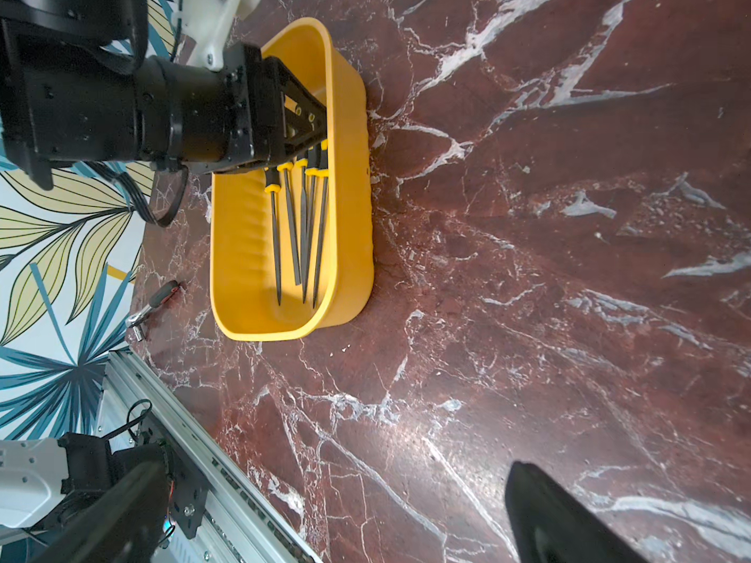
**Checking alignment with the yellow tray at x=249, y=316: does the arm go left or right?**
Left.

**If the hand keeps moving straight where it points, how far until the fingertips are level with the yellow tray at x=249, y=316 (metres)?**
0.242 m.

